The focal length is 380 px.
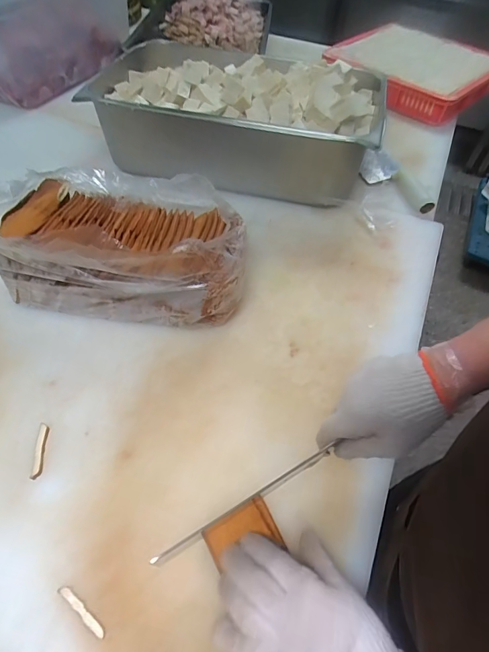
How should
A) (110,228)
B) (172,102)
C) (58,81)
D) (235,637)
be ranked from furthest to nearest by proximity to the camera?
1. (58,81)
2. (172,102)
3. (110,228)
4. (235,637)

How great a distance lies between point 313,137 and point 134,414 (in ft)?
1.583

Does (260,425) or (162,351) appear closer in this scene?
(260,425)

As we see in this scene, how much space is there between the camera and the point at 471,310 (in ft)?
5.183

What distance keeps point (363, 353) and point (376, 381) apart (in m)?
0.198

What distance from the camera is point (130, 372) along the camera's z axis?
50.2 centimetres

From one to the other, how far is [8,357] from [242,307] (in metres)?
0.323

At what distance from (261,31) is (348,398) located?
1.310 meters

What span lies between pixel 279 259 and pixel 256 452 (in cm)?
32.4

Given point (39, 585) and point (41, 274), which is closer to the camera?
point (39, 585)

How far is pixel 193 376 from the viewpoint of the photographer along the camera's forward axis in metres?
0.498

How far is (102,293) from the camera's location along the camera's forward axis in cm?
49.8

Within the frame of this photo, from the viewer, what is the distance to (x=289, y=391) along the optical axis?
0.486 meters

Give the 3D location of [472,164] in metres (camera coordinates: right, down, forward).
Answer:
(1.200, -0.850, 2.012)

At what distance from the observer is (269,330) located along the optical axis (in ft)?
1.769

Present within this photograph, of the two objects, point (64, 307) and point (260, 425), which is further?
point (64, 307)

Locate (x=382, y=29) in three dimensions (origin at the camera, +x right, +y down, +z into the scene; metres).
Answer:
(0.373, -0.800, 1.034)

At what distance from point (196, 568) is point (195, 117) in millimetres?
618

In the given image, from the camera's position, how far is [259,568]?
0.320 meters

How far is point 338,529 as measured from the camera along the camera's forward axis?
1.251ft

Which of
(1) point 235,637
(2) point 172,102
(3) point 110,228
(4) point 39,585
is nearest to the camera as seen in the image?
(1) point 235,637

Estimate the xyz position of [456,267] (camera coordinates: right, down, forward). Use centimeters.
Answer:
(94.2, -26.1, 169.9)

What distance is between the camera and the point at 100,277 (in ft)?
1.510
